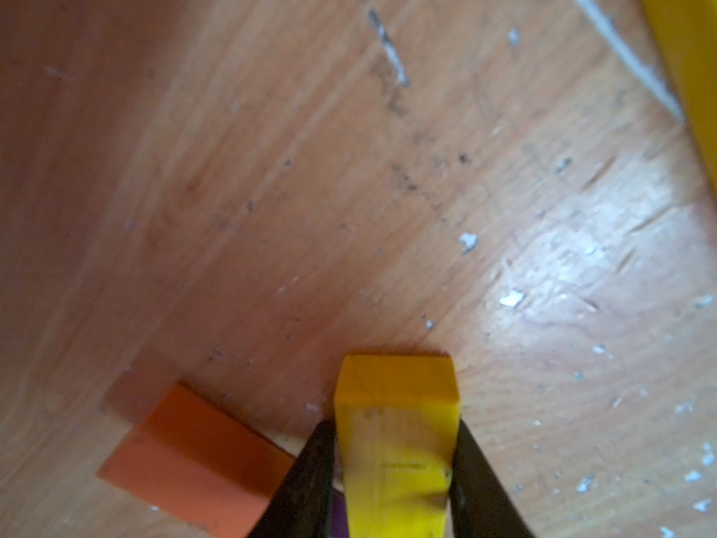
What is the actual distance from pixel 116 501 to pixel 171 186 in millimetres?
125

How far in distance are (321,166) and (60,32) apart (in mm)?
49

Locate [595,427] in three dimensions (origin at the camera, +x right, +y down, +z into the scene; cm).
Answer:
(6.8, 4.3, 8.5)

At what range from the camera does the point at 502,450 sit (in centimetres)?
9.4

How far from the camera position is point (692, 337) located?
0.225 feet

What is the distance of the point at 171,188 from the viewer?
70 millimetres

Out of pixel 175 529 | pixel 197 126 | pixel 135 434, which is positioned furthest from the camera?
pixel 175 529

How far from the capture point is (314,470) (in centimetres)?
7.7

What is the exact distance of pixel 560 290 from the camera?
0.068m

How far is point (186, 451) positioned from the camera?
8.8 centimetres

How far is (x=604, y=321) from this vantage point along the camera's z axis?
0.070 m

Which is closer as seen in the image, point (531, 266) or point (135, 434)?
point (531, 266)

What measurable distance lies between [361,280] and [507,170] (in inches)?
1.49

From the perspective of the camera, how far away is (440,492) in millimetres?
83

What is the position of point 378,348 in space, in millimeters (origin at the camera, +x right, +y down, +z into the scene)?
(6, 19, 82)

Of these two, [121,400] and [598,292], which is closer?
[598,292]

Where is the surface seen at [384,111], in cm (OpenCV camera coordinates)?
(0.5, -2.7, 5.7)

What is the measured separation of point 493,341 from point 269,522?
0.197ft

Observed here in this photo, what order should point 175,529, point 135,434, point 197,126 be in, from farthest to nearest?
point 175,529
point 135,434
point 197,126

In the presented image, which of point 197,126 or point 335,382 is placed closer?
point 197,126

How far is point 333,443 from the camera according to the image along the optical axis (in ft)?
0.309

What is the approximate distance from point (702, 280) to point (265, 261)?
0.322 feet

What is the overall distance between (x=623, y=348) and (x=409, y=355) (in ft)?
0.174
